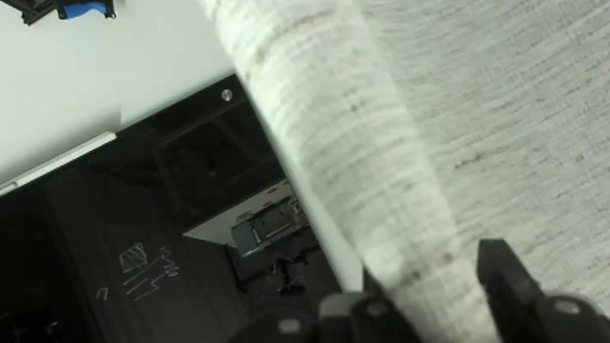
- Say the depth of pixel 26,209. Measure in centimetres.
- ~143.5 centimetres
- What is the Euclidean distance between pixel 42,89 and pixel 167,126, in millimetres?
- ~314 millimetres
